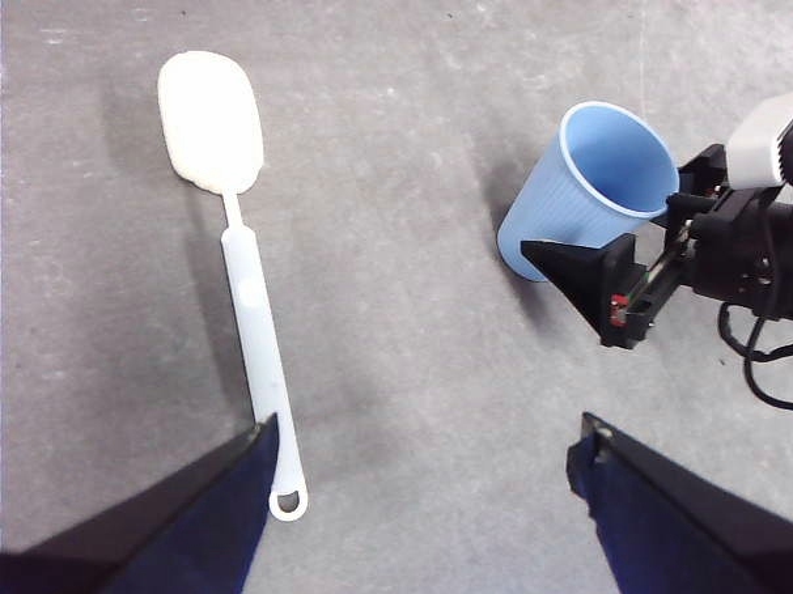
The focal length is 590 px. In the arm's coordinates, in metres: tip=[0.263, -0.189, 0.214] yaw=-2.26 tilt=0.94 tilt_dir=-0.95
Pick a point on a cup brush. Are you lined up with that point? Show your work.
Cup brush: pixel (257, 339)
Spot straight below the gripper: (294, 567)
Gap right in the image ≈ -0.036 m
Gap up in the image ≈ 0.111 m
Image right, in the arm's axes = (cos(yaw), sin(yaw)) = (cos(-2.26), sin(-2.26)) = (-0.636, -0.772)
Image up, in the arm's axes = (-sin(yaw), cos(yaw)) = (0.772, -0.636)
Move = gap right × image right + gap up × image up = -0.036 × (-0.636, -0.772) + 0.111 × (0.772, -0.636) = (0.109, -0.043) m
Goal = tip + move = (0.263, -0.189) + (0.109, -0.043) = (0.372, -0.232) m
Length of the move = √(0.109² + (-0.043)²) = 0.117 m
Lined up (within 0.02 m)? 0.117 ≥ 0.02, so no
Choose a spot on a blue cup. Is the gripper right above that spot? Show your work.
Blue cup: pixel (575, 198)
Spot straight below the gripper: (294, 567)
Gap right in the image ≈ 0.128 m
Gap up in the image ≈ 0.194 m
Image right, in the arm's axes = (cos(yaw), sin(yaw)) = (cos(-2.26), sin(-2.26)) = (-0.636, -0.772)
Image up, in the arm's axes = (-sin(yaw), cos(yaw)) = (0.772, -0.636)
Move = gap right × image right + gap up × image up = 0.128 × (-0.636, -0.772) + 0.194 × (0.772, -0.636) = (0.068, -0.222) m
Goal = tip + move = (0.263, -0.189) + (0.068, -0.222) = (0.331, -0.411) m
Length of the move = √(0.068² + (-0.222)²) = 0.232 m
Lined up (within 0.02 m)? 0.232 ≥ 0.02, so no
